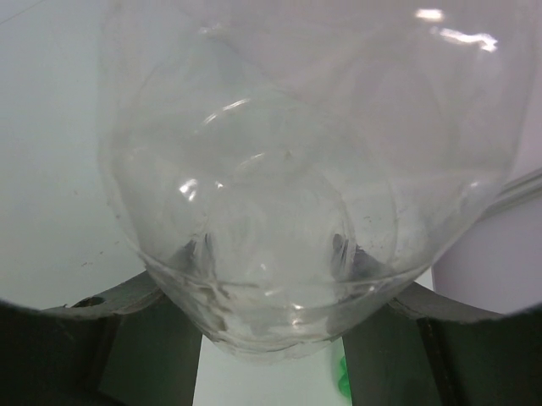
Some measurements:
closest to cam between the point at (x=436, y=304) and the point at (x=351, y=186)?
the point at (x=436, y=304)
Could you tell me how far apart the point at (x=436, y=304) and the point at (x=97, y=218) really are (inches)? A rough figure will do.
11 in
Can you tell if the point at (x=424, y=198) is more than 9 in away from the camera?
yes
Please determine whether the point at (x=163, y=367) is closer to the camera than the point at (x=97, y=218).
yes
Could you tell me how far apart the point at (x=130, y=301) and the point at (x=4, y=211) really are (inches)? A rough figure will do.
10 in
